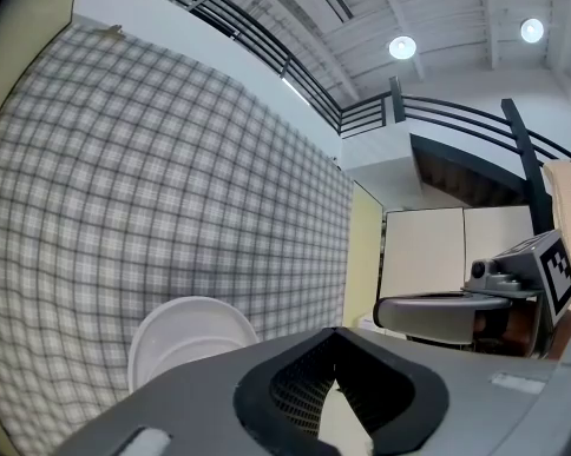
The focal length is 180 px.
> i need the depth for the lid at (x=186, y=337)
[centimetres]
~35.1 centimetres
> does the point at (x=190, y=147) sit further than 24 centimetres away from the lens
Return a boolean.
True
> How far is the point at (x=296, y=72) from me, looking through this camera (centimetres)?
~190.7 centimetres
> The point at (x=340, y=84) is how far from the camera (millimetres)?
~3153 millimetres
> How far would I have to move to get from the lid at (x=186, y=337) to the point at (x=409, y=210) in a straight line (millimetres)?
~2117 millimetres
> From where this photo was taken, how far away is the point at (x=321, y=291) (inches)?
~40.6 inches
